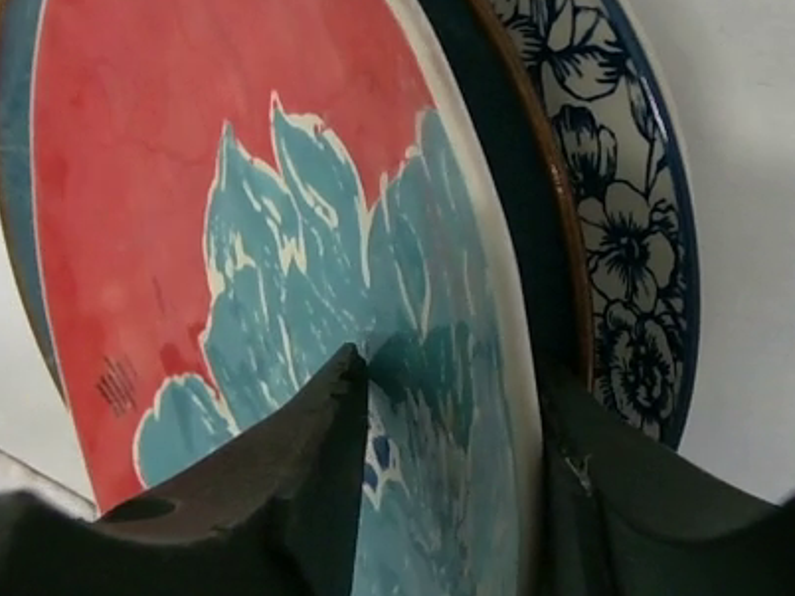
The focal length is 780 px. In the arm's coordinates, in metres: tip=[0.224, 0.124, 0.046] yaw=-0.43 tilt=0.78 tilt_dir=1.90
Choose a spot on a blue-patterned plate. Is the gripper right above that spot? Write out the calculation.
Blue-patterned plate: pixel (584, 56)
Spot straight below the gripper: (439, 363)
Gap right in the image ~ 0.017 m
Gap up in the image ~ 0.056 m
Image right, in the arm's axes = (cos(yaw), sin(yaw)) = (cos(-0.43), sin(-0.43)) = (0.909, -0.417)
Image up, in the arm's axes = (-sin(yaw), cos(yaw)) = (0.417, 0.909)
Move = gap right * image right + gap up * image up = 0.017 * (0.909, -0.417) + 0.056 * (0.417, 0.909) = (0.039, 0.044) m
Target = tip + move = (0.224, 0.124) + (0.039, 0.044) = (0.263, 0.168) m
Distance to move = sqrt(0.039**2 + 0.044**2) = 0.059 m
Lined up (within 0.02 m)? 0.059 >= 0.02, so no
